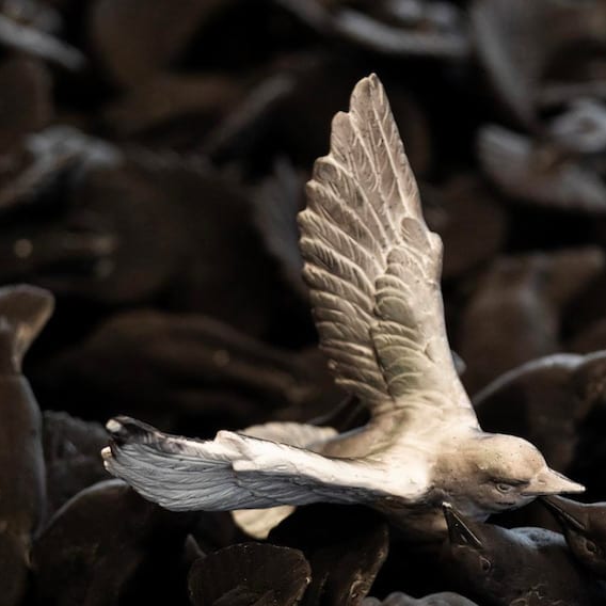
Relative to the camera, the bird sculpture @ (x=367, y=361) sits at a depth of 28 inches.
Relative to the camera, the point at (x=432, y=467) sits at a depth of 27 inches.
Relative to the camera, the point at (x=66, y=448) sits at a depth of 32 inches.
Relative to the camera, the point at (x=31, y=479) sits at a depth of 30 inches.
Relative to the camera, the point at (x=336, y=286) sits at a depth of 28 inches.
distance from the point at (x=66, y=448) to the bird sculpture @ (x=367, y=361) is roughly 6 inches
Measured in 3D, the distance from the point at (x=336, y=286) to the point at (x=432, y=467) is 3 inches.
